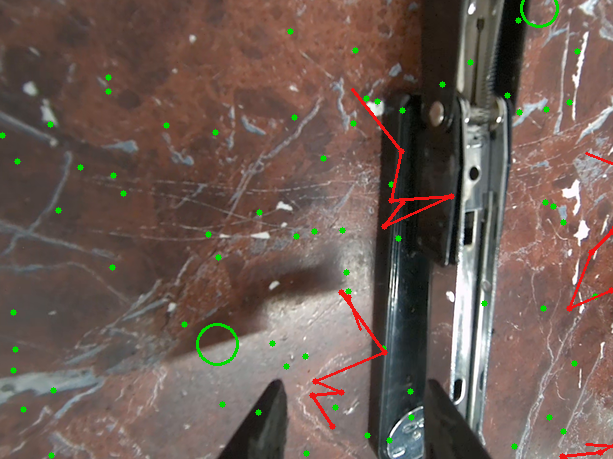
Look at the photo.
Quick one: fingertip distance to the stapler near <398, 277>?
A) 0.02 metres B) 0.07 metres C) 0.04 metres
C) 0.04 metres
